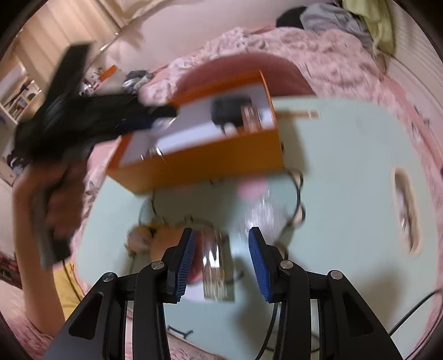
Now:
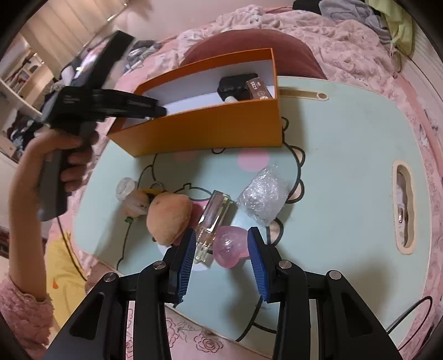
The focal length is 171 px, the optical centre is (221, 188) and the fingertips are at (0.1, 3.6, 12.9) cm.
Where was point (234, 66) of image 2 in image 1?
[227, 92]
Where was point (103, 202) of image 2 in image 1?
[106, 237]
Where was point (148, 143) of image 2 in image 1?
[148, 179]
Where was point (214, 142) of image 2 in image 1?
[212, 173]
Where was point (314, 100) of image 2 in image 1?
[307, 118]
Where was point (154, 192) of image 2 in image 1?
[156, 226]
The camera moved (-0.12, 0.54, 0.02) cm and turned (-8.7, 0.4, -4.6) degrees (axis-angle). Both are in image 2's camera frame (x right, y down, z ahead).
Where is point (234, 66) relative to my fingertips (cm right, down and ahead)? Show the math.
In image 1: (227, 92)
Lens distortion: too large to triangulate
Depth by eye ~ 20.0 cm
Right of the camera ~ 2.0 cm
Down from the camera ~ -17.5 cm
From the fingertips = (right, down, depth) - fingertips = (2.0, -17.5, 20.0) - (0.1, 3.6, 12.9) = (1.9, -21.1, 7.1) cm
If I closed now, would that point be between the fingertips? no
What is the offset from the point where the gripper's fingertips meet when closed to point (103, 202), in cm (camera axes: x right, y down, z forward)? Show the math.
In image 1: (106, 237)
Lens distortion: too large to triangulate
Depth by eye ~ 25.7 cm
Right of the camera ~ -21.4 cm
Down from the camera ~ 2.6 cm
From the fingertips = (right, down, depth) - fingertips = (-21.4, 2.6, 25.7) - (0.1, 3.6, 12.9) = (-21.5, -1.0, 12.8) cm
If I closed now, would that point be between the fingertips? no
